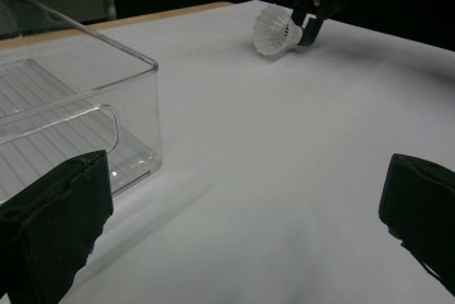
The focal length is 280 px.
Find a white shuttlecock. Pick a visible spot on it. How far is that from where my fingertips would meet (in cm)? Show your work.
Where the fingertips would meet: at (243, 170), depth ≈ 11.4 cm
White shuttlecock: at (276, 32), depth ≈ 38.1 cm
Forward = object depth - fingertip depth = 38.1 - 11.4 = 26.7 cm
Right of the fingertips ≈ 6.9 cm
Down from the fingertips ≈ -17.4 cm
Straight-line distance = √(forward² + right² + down²) = √(26.7² + 6.9² + (-17.4)²) = 32.6 cm
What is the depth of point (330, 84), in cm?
34.0
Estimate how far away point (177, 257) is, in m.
0.154
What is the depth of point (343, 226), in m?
0.179
